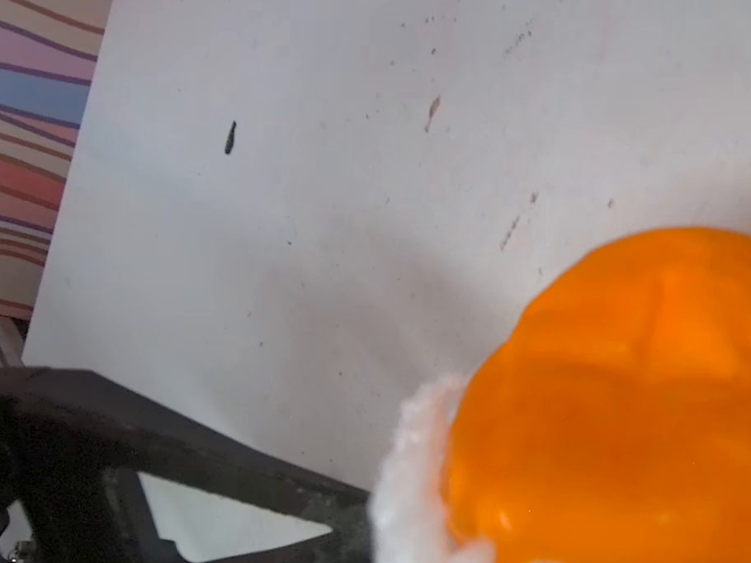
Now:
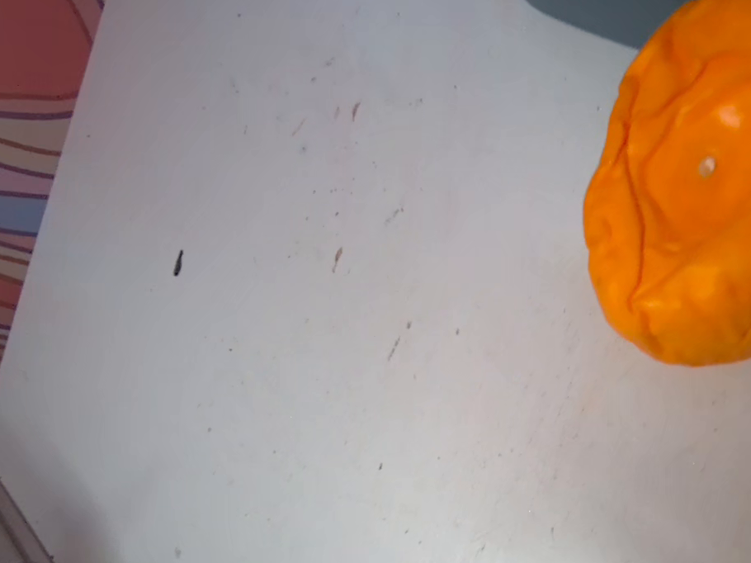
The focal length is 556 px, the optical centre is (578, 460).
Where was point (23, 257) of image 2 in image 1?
[65, 150]
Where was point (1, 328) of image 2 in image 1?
[43, 232]
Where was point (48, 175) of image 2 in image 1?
[91, 56]
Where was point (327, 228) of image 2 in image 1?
[419, 73]
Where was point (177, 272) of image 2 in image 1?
[229, 149]
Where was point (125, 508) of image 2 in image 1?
hidden
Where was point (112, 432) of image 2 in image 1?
[155, 346]
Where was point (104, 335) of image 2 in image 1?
[147, 231]
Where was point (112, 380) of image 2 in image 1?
[155, 284]
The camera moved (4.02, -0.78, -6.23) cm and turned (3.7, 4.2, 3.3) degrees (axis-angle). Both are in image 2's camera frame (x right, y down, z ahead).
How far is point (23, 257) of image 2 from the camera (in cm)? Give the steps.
Same point in image 1: (65, 150)
Lens distortion: small, but non-square pixels can throw off triangulation
Estimated depth ≈ 45.4 cm
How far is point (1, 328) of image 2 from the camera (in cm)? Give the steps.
Same point in image 1: (43, 232)
Lens distortion: small, but non-square pixels can throw off triangulation
Estimated depth ≈ 46.1 cm
